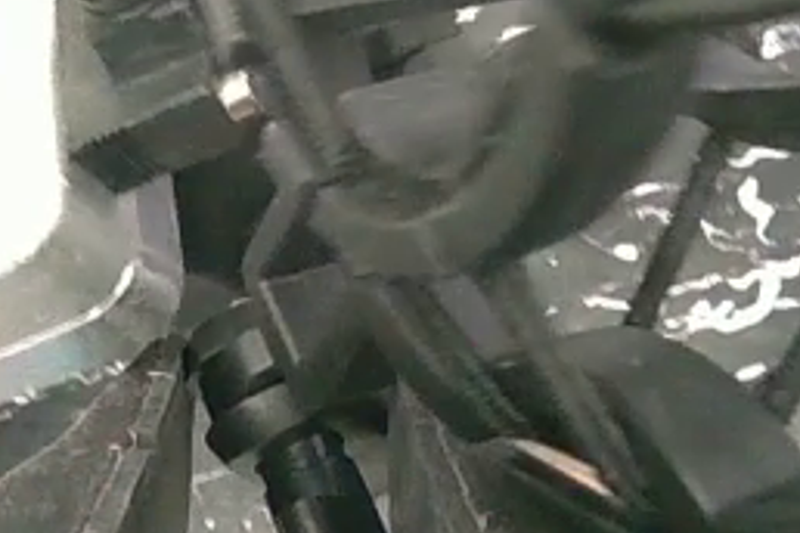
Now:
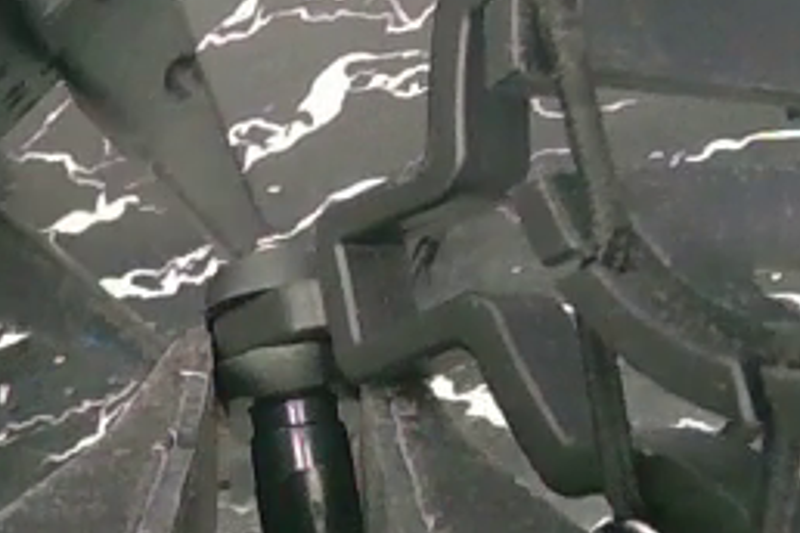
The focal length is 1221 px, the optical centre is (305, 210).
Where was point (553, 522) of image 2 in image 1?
on the gripper
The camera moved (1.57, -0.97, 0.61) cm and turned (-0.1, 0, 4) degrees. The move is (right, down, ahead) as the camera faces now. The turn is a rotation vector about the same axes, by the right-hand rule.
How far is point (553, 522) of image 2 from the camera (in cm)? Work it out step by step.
Same point in image 1: it moves with the camera, so can't triangulate
Depth ≈ 9.1 cm
